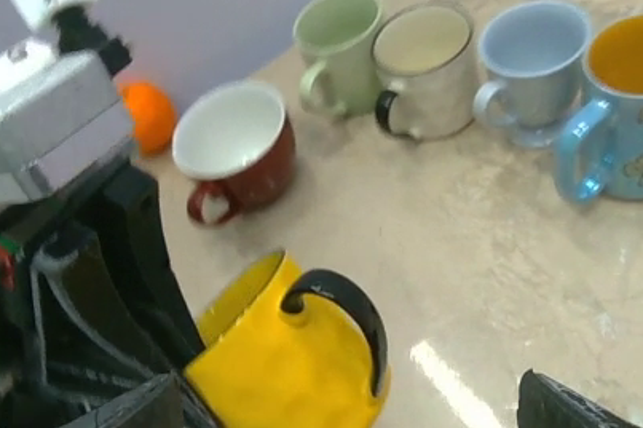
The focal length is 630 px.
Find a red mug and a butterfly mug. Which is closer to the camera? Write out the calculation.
Red mug: at (235, 147), depth ≈ 61.4 cm
Butterfly mug: at (624, 147), depth ≈ 44.9 cm
Comparison: 44.9 < 61.4
Closer to the camera: butterfly mug
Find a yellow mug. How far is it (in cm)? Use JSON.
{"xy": [292, 368], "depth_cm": 27.5}
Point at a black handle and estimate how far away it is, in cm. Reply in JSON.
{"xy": [319, 283], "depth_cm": 25.7}
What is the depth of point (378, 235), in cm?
56.2
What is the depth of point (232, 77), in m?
0.744
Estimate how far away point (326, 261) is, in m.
0.565
